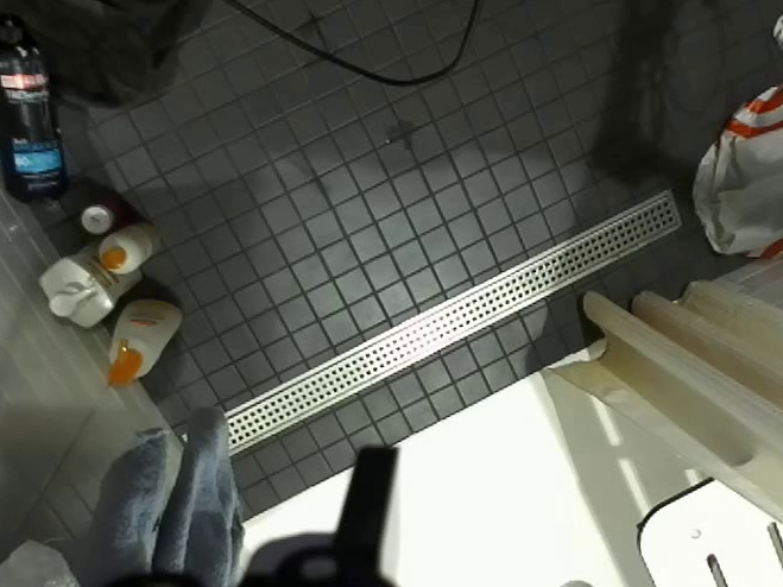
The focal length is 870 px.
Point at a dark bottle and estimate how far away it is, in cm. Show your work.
Pixel: (27, 133)
Opposite edges: (6, 17), (38, 197)
Span in the image = sqrt((38 - 6)^2 + (197 - 17)^2) = 183 px
True span ≈ 23.3 cm
Distance = focal length * true span / span in the image = 870 * 23.3 / 183 = 110.8 cm
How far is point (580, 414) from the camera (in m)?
1.477
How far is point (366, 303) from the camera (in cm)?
137.9
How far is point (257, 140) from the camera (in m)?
1.284
